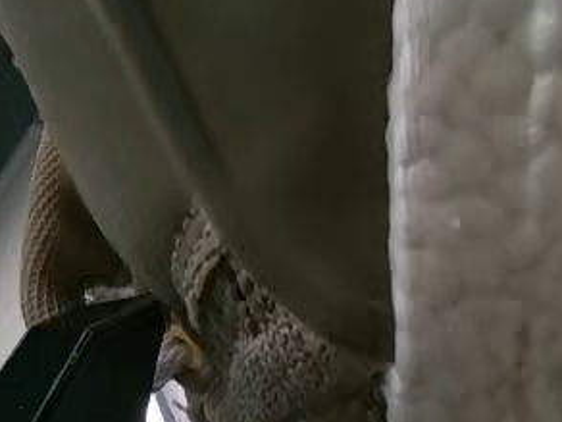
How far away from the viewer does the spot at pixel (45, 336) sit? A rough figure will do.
About 9 centimeters

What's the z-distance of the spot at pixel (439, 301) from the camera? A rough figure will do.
About 6 centimeters

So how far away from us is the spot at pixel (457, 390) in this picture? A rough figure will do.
About 6 centimeters

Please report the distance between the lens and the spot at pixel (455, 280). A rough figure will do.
About 6 centimeters

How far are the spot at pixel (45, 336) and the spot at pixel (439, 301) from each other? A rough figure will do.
About 5 centimeters

